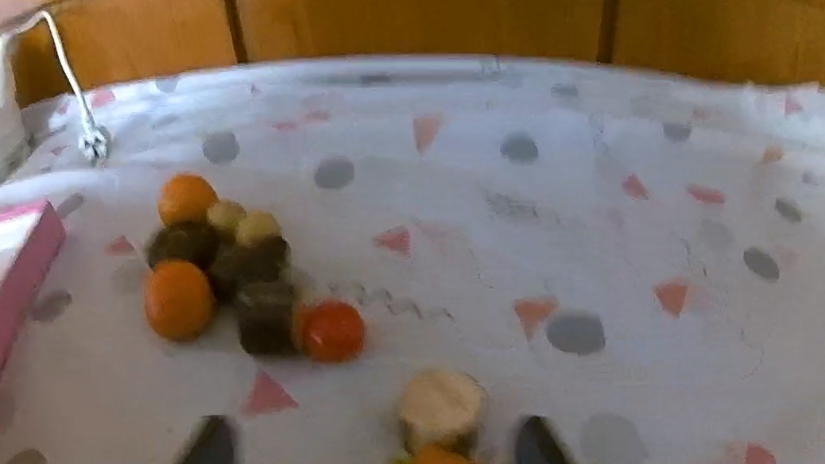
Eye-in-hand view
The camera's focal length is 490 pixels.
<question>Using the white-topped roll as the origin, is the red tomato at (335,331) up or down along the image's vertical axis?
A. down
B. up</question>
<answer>B</answer>
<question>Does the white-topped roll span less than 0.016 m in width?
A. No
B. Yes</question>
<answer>A</answer>
